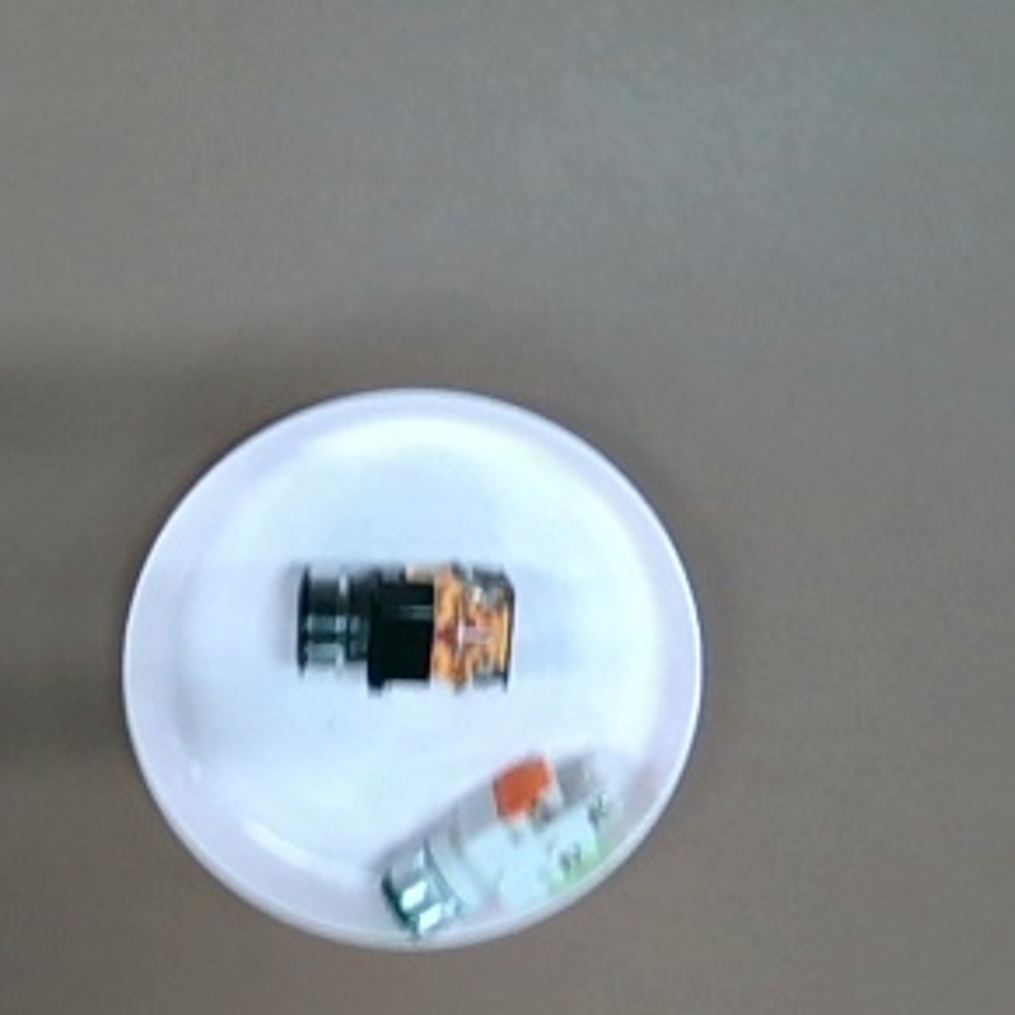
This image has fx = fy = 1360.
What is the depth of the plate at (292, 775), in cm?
43.6
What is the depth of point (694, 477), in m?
0.43
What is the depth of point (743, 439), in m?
0.43
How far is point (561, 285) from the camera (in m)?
0.41
